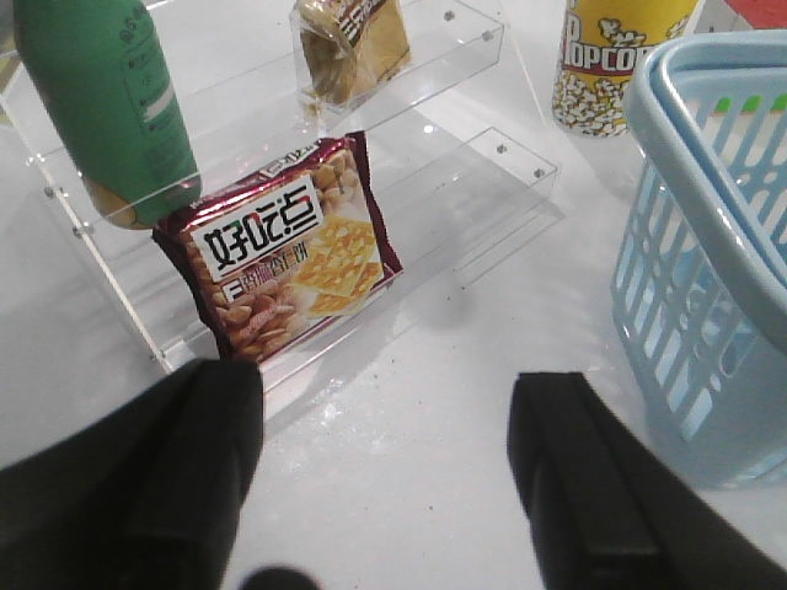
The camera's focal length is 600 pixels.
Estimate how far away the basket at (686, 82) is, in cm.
34.6
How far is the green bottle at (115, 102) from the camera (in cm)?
30.5
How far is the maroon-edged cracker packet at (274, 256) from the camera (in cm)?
39.6
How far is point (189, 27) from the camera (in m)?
0.737
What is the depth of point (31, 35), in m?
0.282
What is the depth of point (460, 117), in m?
0.614
